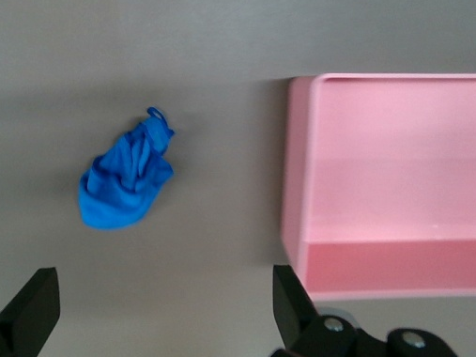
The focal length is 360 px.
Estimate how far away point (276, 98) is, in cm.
42.7
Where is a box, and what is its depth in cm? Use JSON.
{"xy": [385, 209], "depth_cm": 46.5}
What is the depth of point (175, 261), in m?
0.474
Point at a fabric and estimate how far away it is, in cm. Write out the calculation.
Pixel: (124, 180)
Edge pixels: (84, 222), (174, 132)
Apparent size = sqrt((174 - 84)^2 + (222 - 132)^2) = 127 px
Actual size ≈ 15.0 cm
Distance = focal length * actual size / apparent size = 360 * 15.0 / 127 = 42.5 cm
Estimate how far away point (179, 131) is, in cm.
43.4
